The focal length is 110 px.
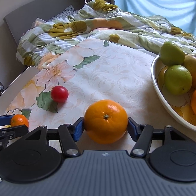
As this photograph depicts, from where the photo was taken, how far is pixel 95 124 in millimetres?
111

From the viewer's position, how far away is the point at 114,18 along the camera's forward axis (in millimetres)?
642

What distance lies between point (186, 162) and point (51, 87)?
9.38 inches

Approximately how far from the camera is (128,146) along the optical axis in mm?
140

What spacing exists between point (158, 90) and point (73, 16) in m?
1.003

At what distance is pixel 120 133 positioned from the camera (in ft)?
0.369

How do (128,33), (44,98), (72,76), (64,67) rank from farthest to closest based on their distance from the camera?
(128,33) → (64,67) → (72,76) → (44,98)

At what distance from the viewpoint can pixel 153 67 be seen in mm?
170

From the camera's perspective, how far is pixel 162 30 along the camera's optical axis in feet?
2.177

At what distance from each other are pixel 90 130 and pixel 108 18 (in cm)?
81.3

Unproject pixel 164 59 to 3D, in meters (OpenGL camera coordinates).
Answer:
(0.117, 0.068, -0.166)

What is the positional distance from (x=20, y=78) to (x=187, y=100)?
0.339 metres

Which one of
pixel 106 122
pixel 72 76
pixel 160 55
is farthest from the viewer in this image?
pixel 72 76

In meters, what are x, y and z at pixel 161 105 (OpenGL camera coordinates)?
(0.103, -0.014, -0.164)

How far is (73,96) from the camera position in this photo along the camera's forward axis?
199mm

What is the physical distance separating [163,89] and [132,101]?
0.203 ft

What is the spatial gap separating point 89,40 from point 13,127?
0.301 meters

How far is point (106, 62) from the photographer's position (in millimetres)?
241

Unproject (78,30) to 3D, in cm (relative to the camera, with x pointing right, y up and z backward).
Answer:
(-15.7, 51.7, -74.9)

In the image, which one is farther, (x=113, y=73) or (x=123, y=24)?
(x=123, y=24)

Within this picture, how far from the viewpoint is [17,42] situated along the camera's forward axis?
734 mm

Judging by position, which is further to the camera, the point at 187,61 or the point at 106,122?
the point at 187,61

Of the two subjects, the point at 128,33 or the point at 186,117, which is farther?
the point at 128,33
